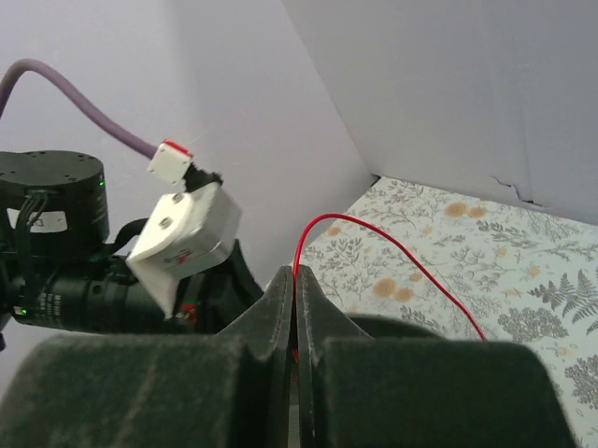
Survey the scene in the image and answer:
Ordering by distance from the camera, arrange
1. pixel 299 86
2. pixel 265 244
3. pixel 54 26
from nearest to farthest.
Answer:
pixel 54 26, pixel 299 86, pixel 265 244

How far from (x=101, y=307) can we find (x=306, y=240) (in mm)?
641

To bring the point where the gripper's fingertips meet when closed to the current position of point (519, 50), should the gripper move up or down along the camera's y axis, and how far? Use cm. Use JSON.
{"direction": "up", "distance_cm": 23.9}

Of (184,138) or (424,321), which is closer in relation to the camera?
(424,321)

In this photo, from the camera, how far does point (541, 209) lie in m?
0.575

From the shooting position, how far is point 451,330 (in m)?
0.504

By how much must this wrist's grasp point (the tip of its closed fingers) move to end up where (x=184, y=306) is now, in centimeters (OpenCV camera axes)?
(-6.5, 2.6, 6.2)

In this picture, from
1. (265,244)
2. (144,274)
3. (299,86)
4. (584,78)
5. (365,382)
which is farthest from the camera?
(265,244)

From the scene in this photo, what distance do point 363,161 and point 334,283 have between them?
354 millimetres

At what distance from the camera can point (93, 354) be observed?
0.033 m

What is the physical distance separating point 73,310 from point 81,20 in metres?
0.539

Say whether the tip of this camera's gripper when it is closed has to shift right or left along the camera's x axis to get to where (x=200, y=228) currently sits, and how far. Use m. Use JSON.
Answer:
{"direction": "left", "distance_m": 0.045}

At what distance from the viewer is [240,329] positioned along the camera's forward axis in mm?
84

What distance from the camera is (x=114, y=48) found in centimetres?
59.4

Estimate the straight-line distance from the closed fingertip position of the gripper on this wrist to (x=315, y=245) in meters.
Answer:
0.666

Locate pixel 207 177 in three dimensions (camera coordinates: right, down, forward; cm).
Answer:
(-5.1, -2.8, 20.6)

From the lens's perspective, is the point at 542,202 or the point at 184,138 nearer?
the point at 542,202

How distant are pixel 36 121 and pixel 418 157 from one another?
0.672 m

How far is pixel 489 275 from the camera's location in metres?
0.536

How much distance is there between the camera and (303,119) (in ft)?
2.615

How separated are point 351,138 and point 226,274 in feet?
2.310

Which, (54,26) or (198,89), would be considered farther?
(198,89)

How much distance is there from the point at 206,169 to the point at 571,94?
23.03 inches

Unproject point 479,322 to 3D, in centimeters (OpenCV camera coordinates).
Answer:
(24.3, 12.7, 49.1)

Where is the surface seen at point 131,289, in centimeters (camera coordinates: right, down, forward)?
(-10.9, 4.0, 23.6)

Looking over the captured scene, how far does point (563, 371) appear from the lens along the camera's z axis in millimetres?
401

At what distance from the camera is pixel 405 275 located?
61.7 centimetres
